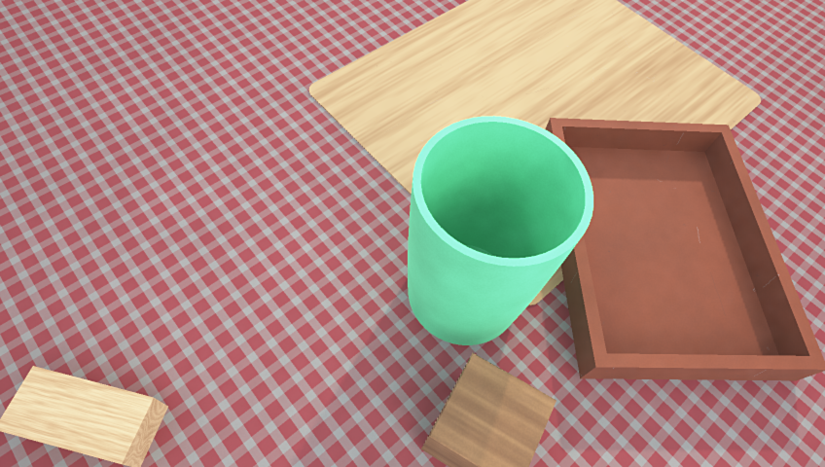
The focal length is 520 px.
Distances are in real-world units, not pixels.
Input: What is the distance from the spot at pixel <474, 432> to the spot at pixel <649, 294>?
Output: 15.8 centimetres
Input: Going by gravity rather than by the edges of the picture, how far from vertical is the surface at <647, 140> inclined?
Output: 0°
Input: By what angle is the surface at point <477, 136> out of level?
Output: 90°
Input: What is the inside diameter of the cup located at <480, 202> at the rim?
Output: 7.1 centimetres
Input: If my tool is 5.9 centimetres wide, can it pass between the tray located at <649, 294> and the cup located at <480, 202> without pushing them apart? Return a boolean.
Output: false
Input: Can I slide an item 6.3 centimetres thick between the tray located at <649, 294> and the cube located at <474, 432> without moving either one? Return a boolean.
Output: false
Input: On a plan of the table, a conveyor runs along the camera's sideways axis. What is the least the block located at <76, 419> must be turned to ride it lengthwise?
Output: 13°
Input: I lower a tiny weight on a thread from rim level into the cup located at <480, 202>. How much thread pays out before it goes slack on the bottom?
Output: 11.1 centimetres
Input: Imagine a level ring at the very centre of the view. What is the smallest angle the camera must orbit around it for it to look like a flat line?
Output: 60°
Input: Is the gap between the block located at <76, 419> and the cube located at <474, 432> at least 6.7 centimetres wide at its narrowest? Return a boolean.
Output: true
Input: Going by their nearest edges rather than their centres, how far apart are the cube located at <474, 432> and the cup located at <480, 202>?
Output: 1.5 centimetres
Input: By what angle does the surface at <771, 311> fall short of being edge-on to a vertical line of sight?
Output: 0°
